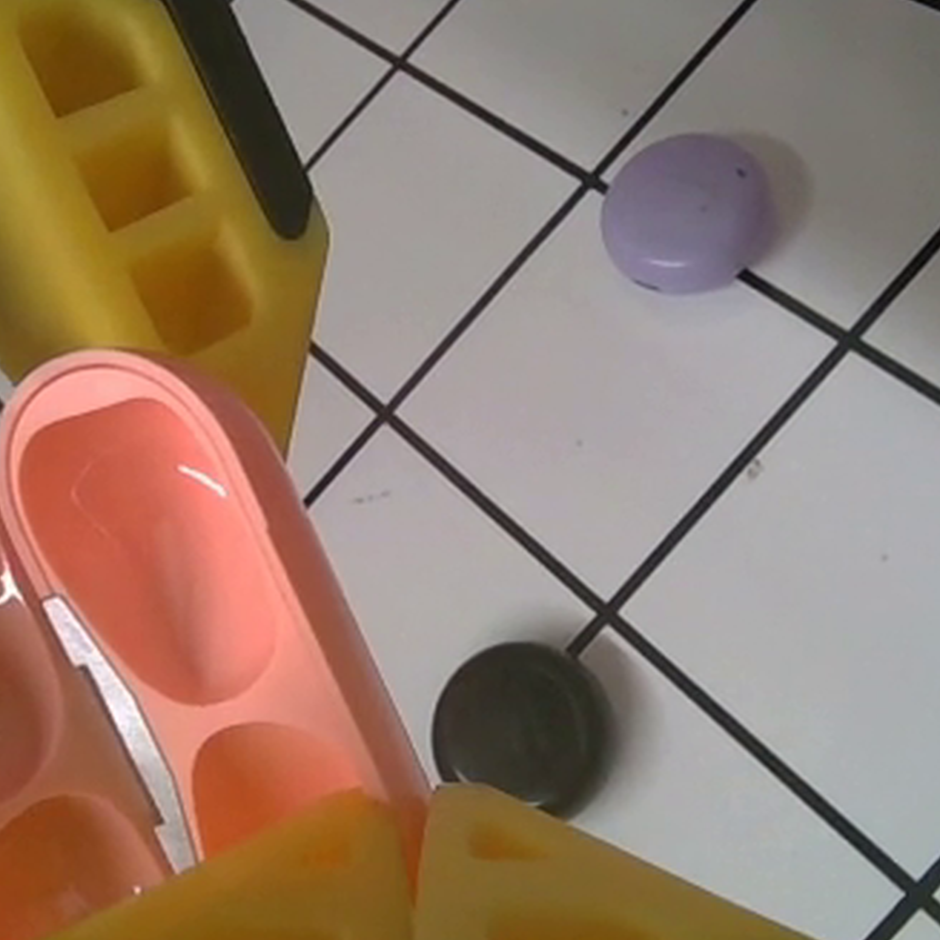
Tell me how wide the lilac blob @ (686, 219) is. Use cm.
Just about 4.8 centimetres.
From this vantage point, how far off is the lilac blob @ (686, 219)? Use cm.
I'd say 32.2 centimetres.
